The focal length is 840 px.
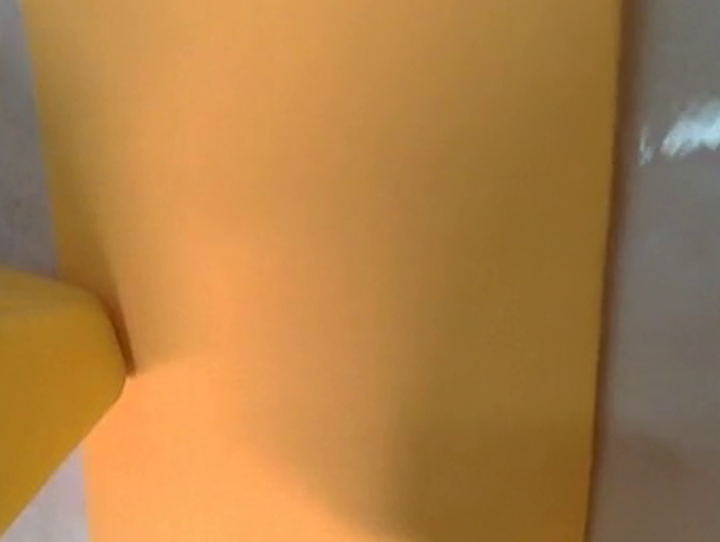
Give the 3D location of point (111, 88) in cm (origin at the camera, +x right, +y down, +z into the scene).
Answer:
(-3.3, -2.4, 11.1)

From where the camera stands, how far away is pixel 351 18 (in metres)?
0.083

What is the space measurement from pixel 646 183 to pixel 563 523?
0.034m

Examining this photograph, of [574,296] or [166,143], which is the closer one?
[574,296]

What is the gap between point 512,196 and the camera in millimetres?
75

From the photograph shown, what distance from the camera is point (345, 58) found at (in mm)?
84

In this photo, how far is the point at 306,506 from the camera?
0.105m

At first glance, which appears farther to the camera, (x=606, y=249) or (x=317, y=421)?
(x=317, y=421)

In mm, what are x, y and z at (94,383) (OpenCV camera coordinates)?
(-37, 16, 116)

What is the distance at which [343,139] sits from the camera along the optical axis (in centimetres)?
8.7

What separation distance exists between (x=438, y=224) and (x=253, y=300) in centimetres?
3.1

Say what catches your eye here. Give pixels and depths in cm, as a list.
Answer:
- sheet (336, 173): 8.9 cm

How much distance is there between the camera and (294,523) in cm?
10.7

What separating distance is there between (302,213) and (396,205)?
1.4 centimetres

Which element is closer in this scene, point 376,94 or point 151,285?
point 376,94

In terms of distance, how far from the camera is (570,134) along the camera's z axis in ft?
0.231

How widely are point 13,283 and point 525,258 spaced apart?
0.270 feet

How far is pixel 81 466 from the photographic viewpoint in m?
0.144
